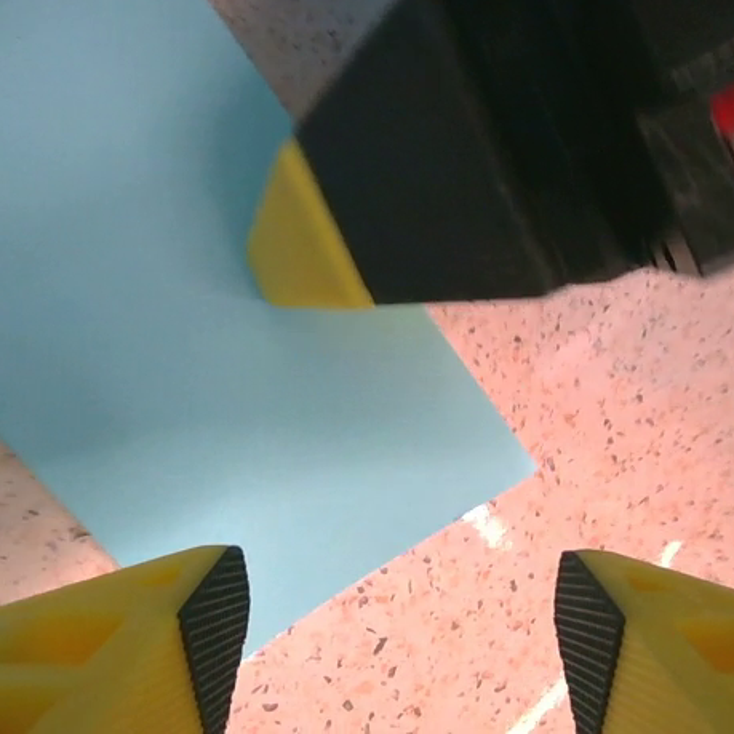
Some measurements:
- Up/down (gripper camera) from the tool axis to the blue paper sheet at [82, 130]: up
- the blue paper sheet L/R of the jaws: left
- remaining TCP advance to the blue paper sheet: 9.2 cm
